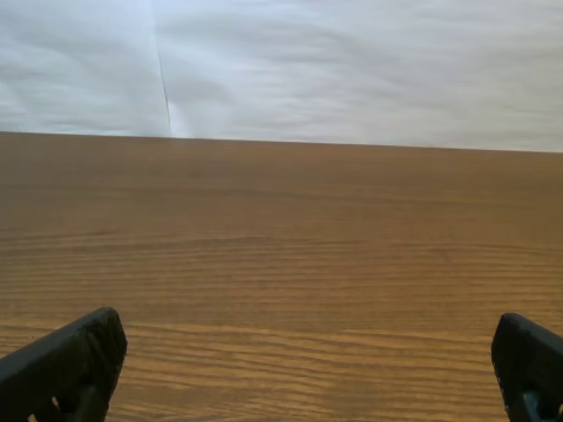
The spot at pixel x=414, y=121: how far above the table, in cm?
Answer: Approximately 4.3 cm
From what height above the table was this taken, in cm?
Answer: Approximately 24.8 cm
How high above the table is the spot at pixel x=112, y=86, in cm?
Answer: Approximately 8.1 cm
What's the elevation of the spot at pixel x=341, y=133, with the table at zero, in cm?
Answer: Approximately 1.8 cm
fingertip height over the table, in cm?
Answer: Approximately 16.8 cm
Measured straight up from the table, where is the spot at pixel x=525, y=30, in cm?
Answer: Approximately 18.1 cm
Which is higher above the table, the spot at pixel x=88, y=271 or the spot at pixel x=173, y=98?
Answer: The spot at pixel x=173, y=98
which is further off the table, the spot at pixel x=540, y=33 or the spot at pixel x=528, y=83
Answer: The spot at pixel x=540, y=33
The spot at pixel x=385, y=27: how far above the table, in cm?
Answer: Approximately 17.7 cm
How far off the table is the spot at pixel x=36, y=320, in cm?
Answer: Approximately 0.0 cm
